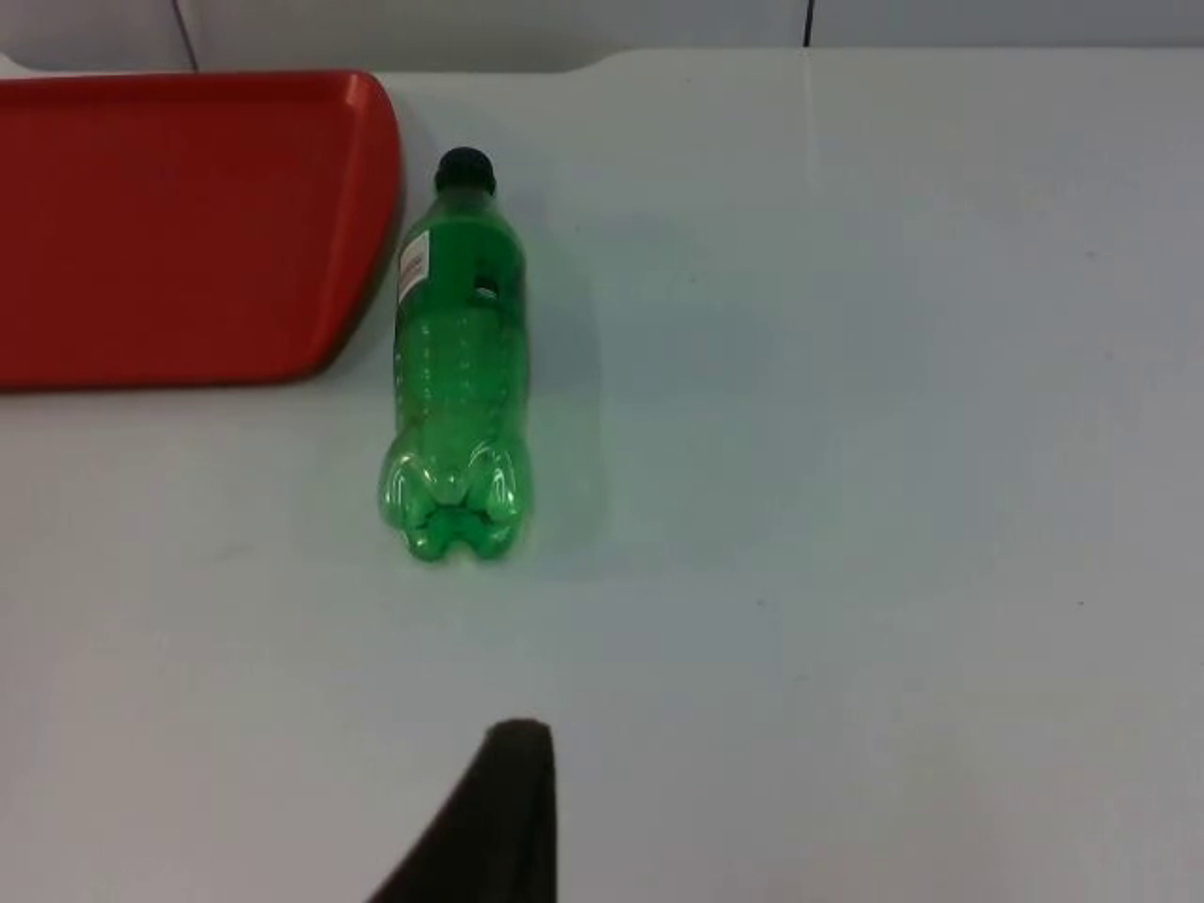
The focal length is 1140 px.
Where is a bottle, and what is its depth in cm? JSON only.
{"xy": [458, 469], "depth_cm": 45.0}
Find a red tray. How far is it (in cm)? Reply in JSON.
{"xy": [194, 221], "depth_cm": 62.4}
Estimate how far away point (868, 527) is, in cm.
48.5
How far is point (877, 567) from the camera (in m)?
0.473
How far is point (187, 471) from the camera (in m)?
0.517
